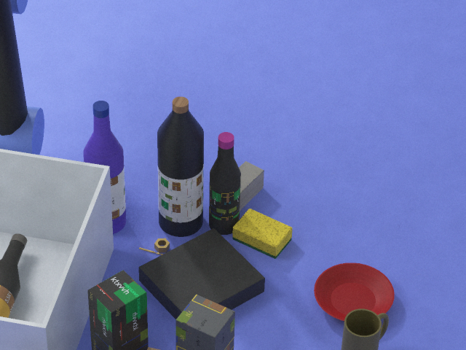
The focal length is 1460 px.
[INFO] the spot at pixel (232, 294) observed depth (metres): 2.71
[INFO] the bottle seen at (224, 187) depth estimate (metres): 2.79
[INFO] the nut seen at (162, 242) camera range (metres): 2.85
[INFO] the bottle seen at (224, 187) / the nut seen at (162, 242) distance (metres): 0.17
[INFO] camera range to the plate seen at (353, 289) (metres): 2.77
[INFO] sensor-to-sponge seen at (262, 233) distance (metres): 2.83
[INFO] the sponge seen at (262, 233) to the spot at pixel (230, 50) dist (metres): 0.61
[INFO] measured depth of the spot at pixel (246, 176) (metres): 2.93
